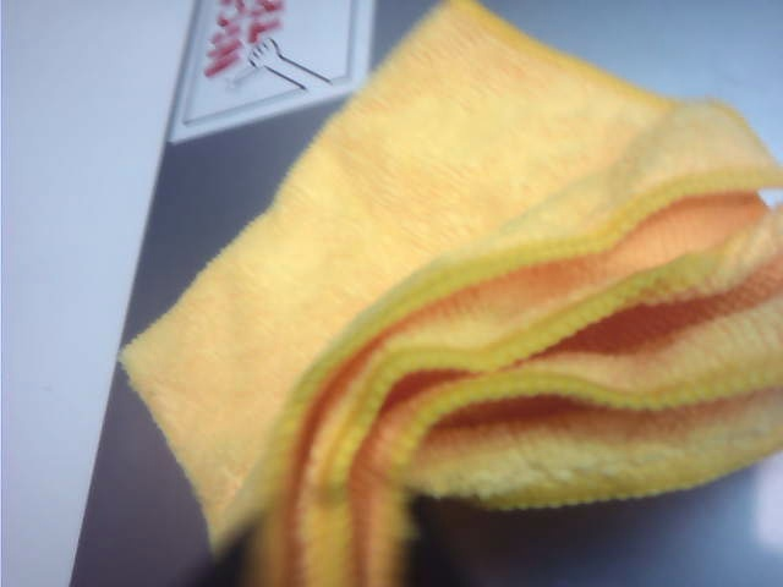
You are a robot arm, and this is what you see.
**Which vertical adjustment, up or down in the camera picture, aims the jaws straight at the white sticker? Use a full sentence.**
Aiming the end effector at the white sticker requires, in the camera image, a move up.

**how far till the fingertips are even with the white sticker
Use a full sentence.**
The along-axis distance from the fingertips to the white sticker works out to 7.1 inches.

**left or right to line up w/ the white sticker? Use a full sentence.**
The white sticker lies to the gripper's left.

